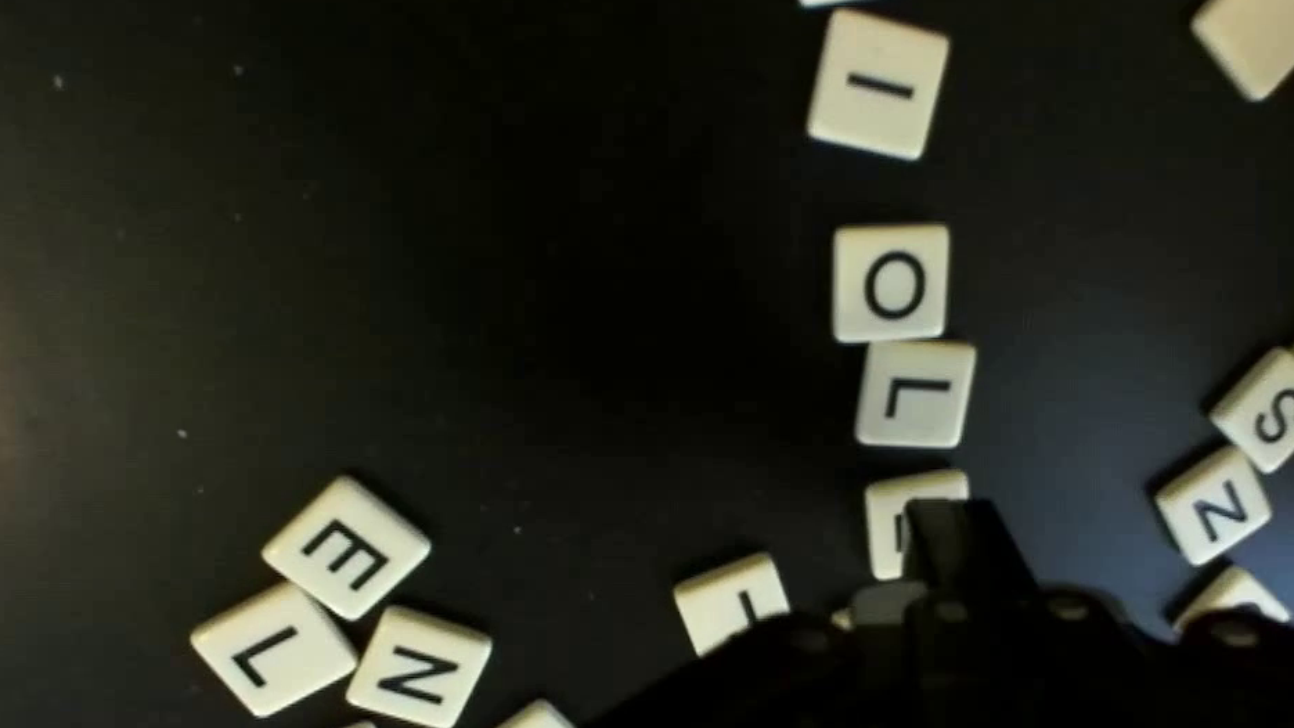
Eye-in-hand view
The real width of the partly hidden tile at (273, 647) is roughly twenty-one millimetres.
